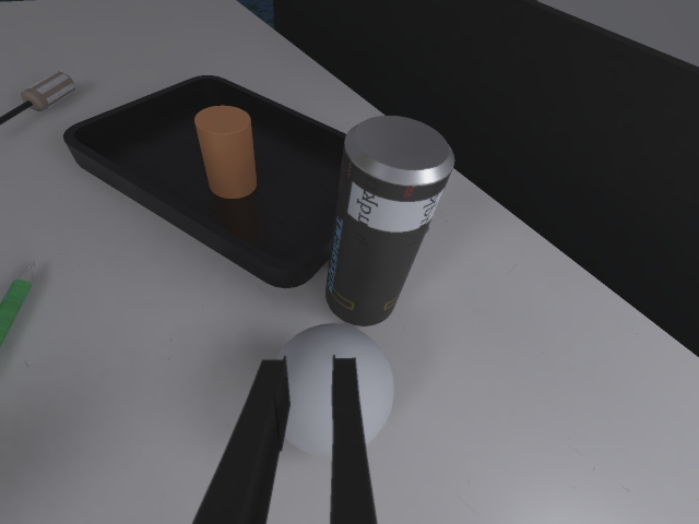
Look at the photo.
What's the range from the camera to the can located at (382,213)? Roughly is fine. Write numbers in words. One hundred sixty-five millimetres.
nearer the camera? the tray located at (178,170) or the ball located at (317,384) The ball.
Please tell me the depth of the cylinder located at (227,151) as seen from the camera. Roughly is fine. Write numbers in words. Two hundred seventy-six millimetres.
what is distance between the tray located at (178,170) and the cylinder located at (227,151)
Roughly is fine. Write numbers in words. Eighty-two millimetres.
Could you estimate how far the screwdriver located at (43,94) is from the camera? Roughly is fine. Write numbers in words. Three hundred fifty-five millimetres.
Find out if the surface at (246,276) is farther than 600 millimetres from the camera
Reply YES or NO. NO.
